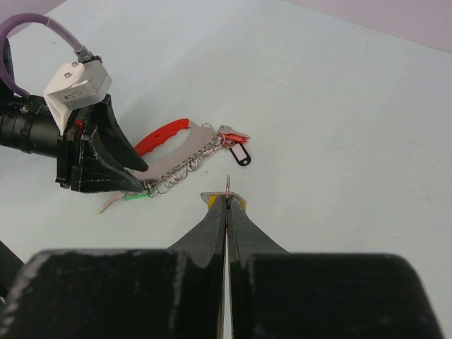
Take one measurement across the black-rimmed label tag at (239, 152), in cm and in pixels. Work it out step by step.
Physical size ≈ 3.8 cm
Endpoints: (235, 145), (247, 165)
Size in pixels = √((247 - 235)² + (165 - 145)²) = 23 px
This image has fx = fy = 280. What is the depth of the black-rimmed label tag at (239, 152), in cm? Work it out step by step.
Depth = focal length · physical size / size in pixels = 280 · 3.8 / 23 = 46.3 cm
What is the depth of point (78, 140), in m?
0.286
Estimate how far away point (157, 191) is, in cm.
40.8
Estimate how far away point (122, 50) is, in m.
0.576
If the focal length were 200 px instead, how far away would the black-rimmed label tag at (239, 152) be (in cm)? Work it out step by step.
Depth = focal length · physical size / size in pixels = 200 · 3.8 / 23 = 33.0 cm
